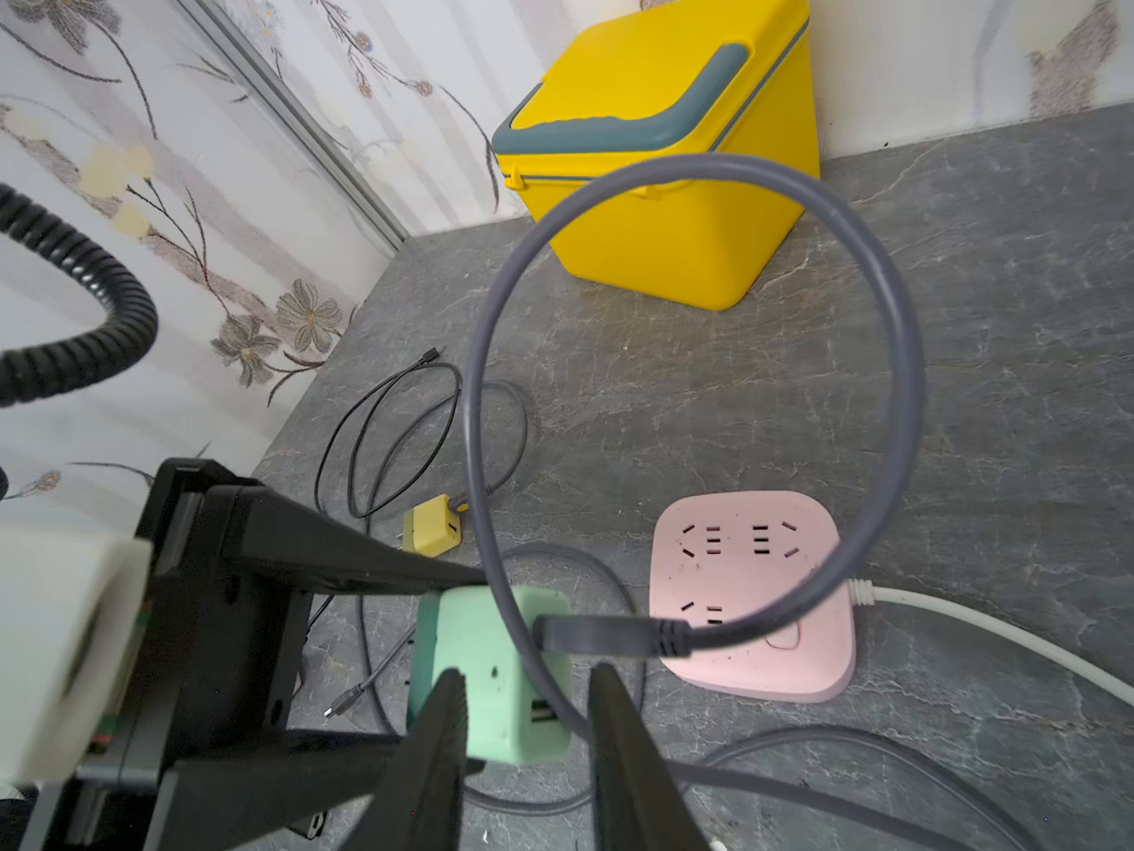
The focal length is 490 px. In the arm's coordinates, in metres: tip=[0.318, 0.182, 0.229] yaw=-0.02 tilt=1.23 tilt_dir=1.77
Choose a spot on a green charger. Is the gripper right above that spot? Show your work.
Green charger: at (520, 733)
Going straight down, the gripper lands at: (757, 801)
Gap right in the picture ≈ -0.016 m
Gap up in the picture ≈ 0.000 m
Picture right, in the arm's axes = (cos(yaw), sin(yaw)) = (cos(-0.02), sin(-0.02)) = (1.000, -0.020)
Picture up, in the arm's axes = (-sin(yaw), cos(yaw)) = (0.020, 1.000)
Move = gap right × picture right + gap up × picture up = -0.016 × (1.000, -0.020) + 0.000 × (0.020, 1.000) = (-0.016, 0.000) m
Goal = tip + move = (0.318, 0.182) + (-0.016, 0.000) = (0.302, 0.182) m
Distance to move = √((-0.016)² + 0.000²) = 0.016 m
Lined up (within 0.02 m)? 0.016 < 0.02, so yes
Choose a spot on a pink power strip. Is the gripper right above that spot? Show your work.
Pink power strip: at (736, 544)
Going straight down, the gripper lands at: (757, 801)
Gap right in the picture ≈ 0.027 m, ignoring height (the point only appears left of the landing spot because of the viewpoint)
Gap up in the picture ≈ 0.104 m
Picture right, in the arm's axes = (cos(yaw), sin(yaw)) = (cos(-0.02), sin(-0.02)) = (1.000, -0.020)
Picture up, in the arm's axes = (-sin(yaw), cos(yaw)) = (0.020, 1.000)
Move = gap right × picture right + gap up × picture up = 0.027 × (1.000, -0.020) + 0.104 × (0.020, 1.000) = (0.029, 0.103) m
Goal = tip + move = (0.318, 0.182) + (0.029, 0.103) = (0.347, 0.285) m
Distance to move = √(0.029² + 0.103²) = 0.107 m
Lined up (within 0.02 m)? 0.107 ≥ 0.02, so no
